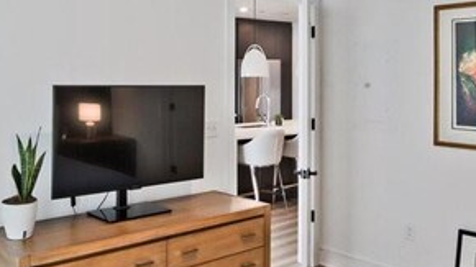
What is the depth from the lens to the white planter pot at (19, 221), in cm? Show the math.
Edges: (16, 195), (16, 240)
True span across the view ~ 20.8 cm
Span in the image = 240 - 195 = 45 px
Focal length ~ 540 px
Distance from the camera = focal length * true span / span in the image = 540 * 20.8 / 45 = 249.6 cm
